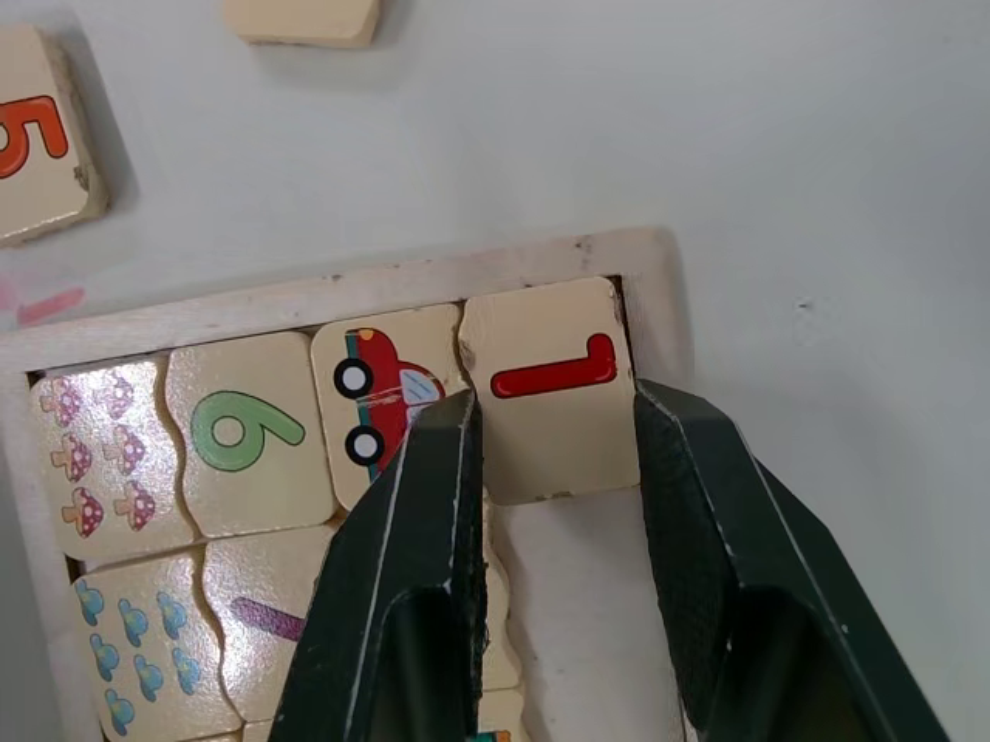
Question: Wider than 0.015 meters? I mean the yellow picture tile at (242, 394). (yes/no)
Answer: yes

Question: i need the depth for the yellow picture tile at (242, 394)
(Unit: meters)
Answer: 0.107 meters

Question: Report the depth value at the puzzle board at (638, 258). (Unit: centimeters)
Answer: 10.3 centimeters

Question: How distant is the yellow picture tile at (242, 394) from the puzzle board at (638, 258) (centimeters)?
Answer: 7.4 centimeters

